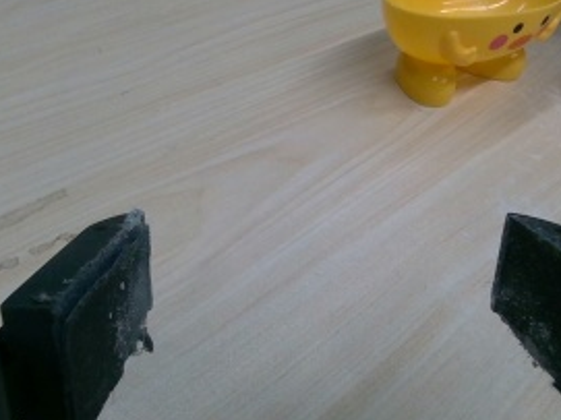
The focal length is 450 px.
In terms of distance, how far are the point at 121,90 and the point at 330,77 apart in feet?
0.42

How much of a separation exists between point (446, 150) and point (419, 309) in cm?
10.2

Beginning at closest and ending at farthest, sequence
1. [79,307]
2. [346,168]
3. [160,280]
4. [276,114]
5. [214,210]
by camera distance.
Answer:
[79,307]
[160,280]
[214,210]
[346,168]
[276,114]

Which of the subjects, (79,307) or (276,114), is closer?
(79,307)

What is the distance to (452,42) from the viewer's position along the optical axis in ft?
0.75

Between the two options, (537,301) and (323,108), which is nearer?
(537,301)

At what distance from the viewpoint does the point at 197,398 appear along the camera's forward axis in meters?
0.16

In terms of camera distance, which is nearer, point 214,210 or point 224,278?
point 224,278

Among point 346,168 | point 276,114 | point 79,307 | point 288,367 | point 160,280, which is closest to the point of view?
point 79,307

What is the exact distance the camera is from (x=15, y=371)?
6.5 cm

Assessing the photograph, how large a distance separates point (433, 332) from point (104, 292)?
0.459 feet

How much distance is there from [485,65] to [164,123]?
0.653ft

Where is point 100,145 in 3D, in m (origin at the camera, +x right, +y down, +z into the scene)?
(-0.095, -0.034, 0.237)

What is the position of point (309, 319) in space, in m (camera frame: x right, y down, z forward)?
(0.011, 0.044, 0.178)

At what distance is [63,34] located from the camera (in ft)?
1.00

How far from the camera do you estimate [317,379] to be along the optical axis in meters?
0.16

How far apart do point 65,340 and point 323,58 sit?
0.879 ft

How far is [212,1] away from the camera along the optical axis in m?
0.34

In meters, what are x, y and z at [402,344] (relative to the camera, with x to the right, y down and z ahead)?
(0.047, 0.052, 0.173)

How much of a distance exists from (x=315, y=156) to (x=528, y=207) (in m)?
0.11

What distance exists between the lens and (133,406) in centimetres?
15.5

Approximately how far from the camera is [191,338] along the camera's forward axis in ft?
0.56

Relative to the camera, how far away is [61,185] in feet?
0.72
